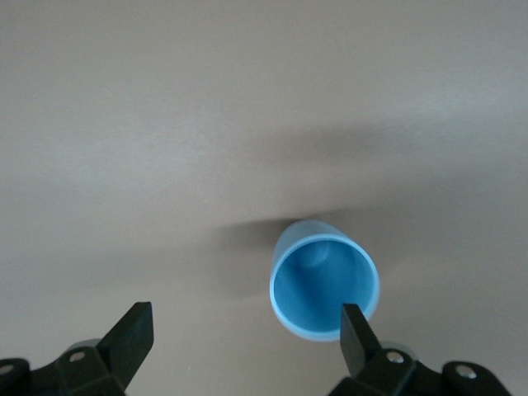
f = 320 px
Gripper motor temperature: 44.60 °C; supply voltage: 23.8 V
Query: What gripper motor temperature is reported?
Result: 44.60 °C
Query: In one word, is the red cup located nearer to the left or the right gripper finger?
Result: Blue.
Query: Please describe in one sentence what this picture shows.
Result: The picture shows a light blue cup with its open end facing the camera on a plain greyish surface, with two black gripper fingers at the bottom edge.
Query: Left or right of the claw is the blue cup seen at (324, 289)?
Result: Right.
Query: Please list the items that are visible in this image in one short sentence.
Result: A light blue cup, two black gripper fingers and a plain greyish surface are visible.
